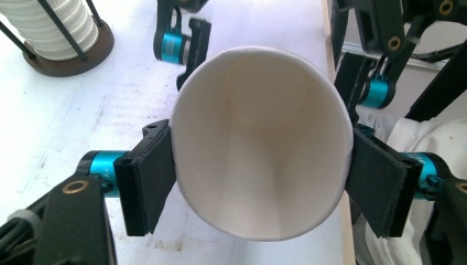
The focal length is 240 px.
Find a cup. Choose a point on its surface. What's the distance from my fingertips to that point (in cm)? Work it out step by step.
Where the fingertips would meet: pixel (254, 147), depth ~ 11.4 cm
Cup: pixel (261, 127), depth ~ 16.7 cm
Ahead = object depth - fingertip depth = 16.7 - 11.4 = 5.3 cm
Right of the fingertips ~ 1.0 cm
Down from the fingertips ~ -1.1 cm
Straight-line distance = sqrt(ahead**2 + right**2 + down**2) = sqrt(5.3**2 + 1.0**2 + (-1.1)**2) = 5.5 cm
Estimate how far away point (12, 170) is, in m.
0.235
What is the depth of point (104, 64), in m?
0.305
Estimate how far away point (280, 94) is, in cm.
14.3
